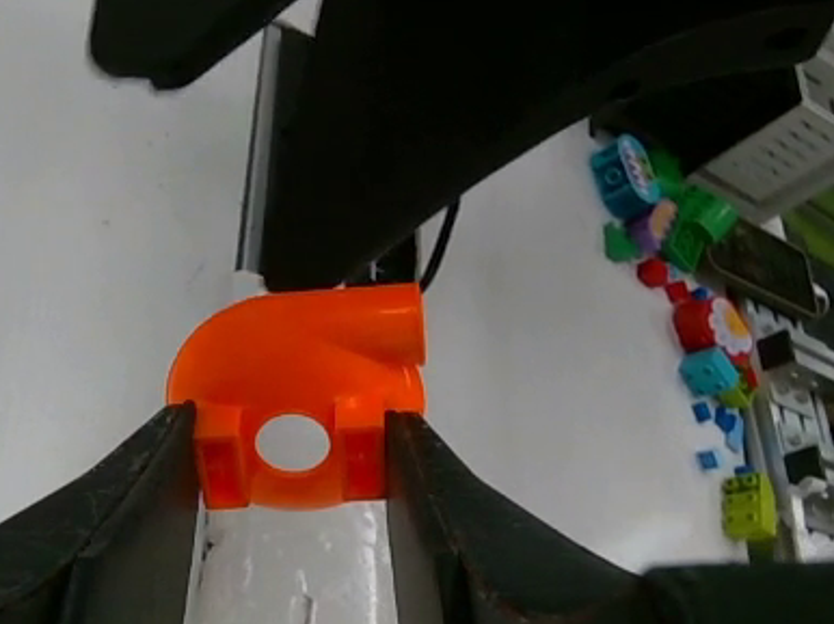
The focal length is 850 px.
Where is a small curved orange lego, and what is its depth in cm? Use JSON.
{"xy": [331, 355], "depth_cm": 14.3}
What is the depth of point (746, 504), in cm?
61.5
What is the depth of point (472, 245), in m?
0.580
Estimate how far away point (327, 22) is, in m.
0.171
